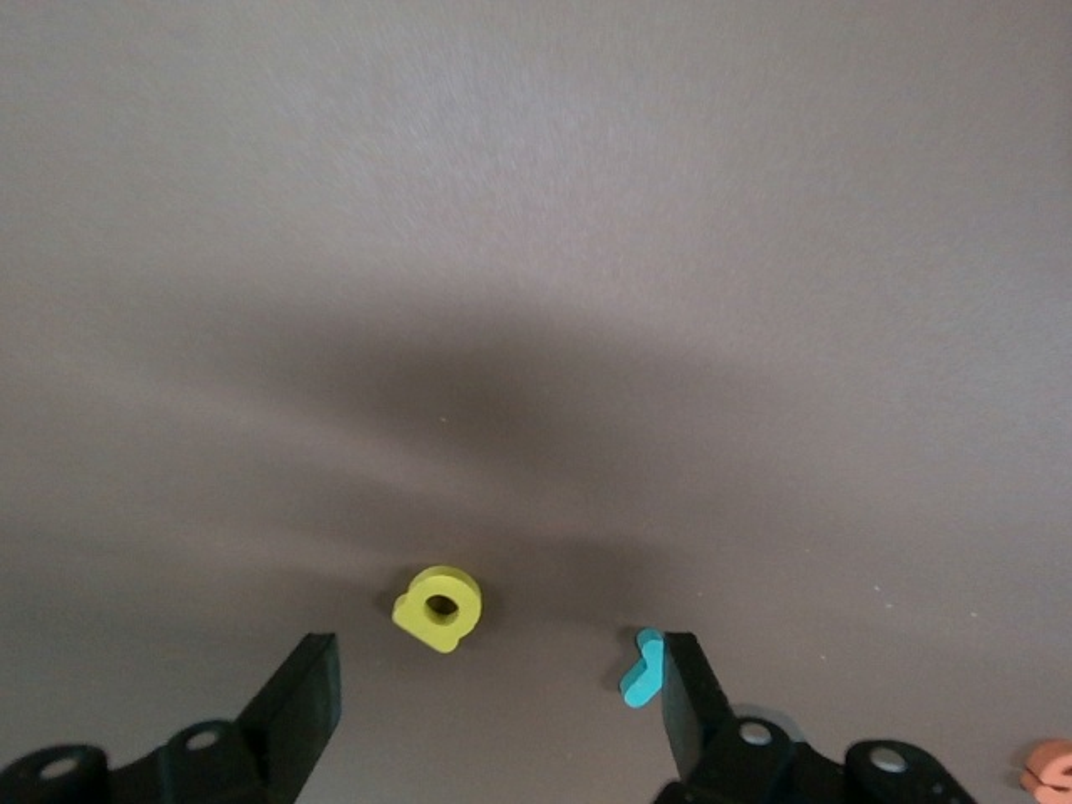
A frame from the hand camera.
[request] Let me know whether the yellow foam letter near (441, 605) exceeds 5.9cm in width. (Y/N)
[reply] N
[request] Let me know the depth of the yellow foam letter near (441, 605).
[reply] about 21.4cm
